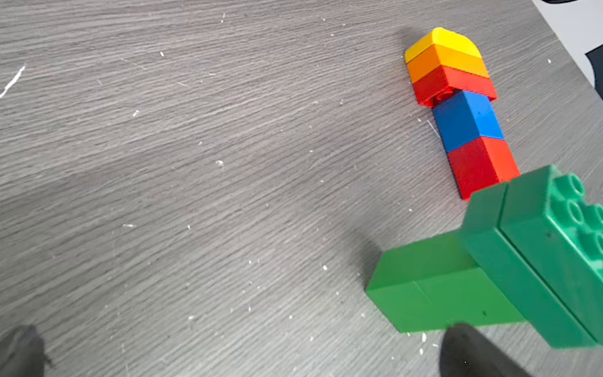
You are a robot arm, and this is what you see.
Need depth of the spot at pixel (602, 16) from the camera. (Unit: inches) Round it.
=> 25 inches
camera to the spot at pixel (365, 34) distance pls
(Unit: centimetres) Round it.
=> 36 centimetres
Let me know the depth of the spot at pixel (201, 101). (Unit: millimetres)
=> 236 millimetres
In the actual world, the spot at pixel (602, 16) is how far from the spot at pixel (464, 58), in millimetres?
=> 428 millimetres
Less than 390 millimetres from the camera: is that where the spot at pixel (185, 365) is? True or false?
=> True
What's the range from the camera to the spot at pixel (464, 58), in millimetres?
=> 360 millimetres
